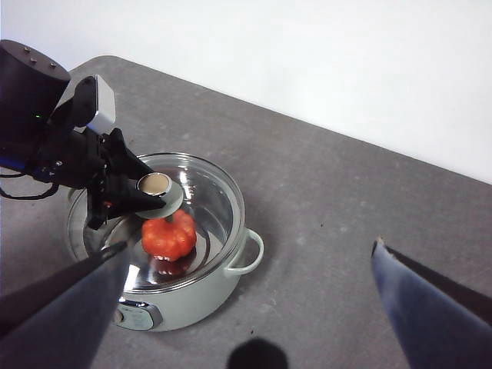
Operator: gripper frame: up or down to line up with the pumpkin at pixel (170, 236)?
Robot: down
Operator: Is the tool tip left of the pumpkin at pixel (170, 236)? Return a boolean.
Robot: false
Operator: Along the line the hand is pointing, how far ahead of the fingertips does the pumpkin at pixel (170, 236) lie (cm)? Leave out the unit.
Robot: 31.7
